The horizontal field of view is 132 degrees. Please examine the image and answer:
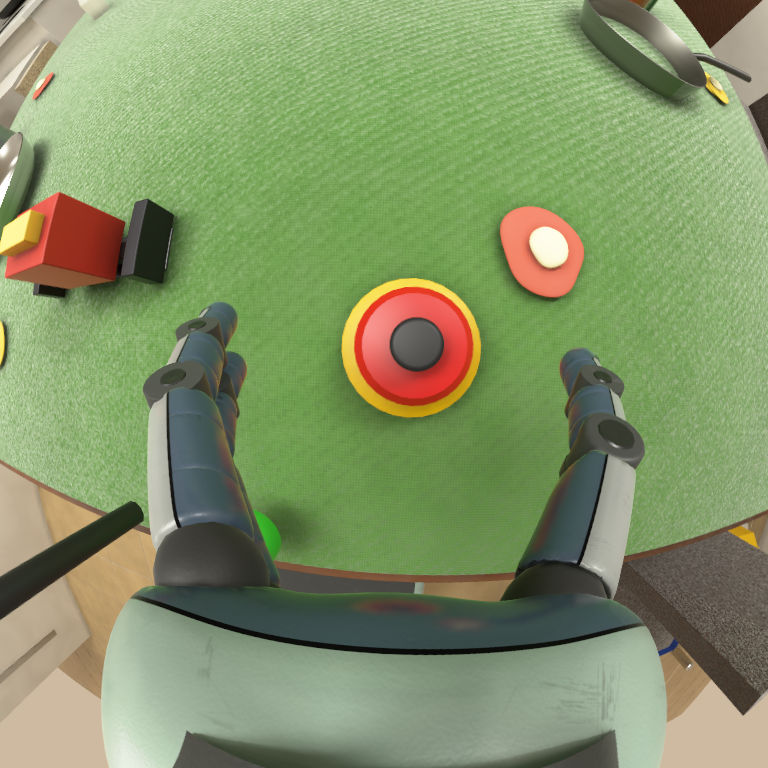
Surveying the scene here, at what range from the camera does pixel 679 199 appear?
258mm

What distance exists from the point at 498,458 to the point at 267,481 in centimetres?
22.2

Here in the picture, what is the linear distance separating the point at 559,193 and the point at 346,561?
0.437 meters

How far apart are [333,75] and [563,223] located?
0.307m

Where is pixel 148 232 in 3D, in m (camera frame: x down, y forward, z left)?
(-0.149, 0.245, 0.231)

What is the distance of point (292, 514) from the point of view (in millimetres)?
303

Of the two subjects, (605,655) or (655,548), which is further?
(655,548)

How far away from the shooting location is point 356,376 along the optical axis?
0.280 m

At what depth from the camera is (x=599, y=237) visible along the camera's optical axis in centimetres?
27.0

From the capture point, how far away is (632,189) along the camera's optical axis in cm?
26.2

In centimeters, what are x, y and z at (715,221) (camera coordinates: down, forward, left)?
(-22.7, 25.6, -46.4)

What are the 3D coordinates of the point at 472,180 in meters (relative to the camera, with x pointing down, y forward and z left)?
(-0.196, 0.272, -0.085)

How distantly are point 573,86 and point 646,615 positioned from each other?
3.876ft

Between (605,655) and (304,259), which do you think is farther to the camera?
(304,259)

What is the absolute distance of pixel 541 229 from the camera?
251mm

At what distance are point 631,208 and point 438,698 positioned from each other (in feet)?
1.417

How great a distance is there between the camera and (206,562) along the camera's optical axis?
1.42 inches

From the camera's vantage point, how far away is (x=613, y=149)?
25.9cm

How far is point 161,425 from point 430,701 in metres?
0.066

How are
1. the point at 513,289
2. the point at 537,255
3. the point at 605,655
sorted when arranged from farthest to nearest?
the point at 513,289 > the point at 537,255 > the point at 605,655

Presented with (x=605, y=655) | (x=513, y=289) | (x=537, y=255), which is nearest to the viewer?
(x=605, y=655)

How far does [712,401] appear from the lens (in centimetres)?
27.7

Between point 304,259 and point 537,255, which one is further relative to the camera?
point 304,259
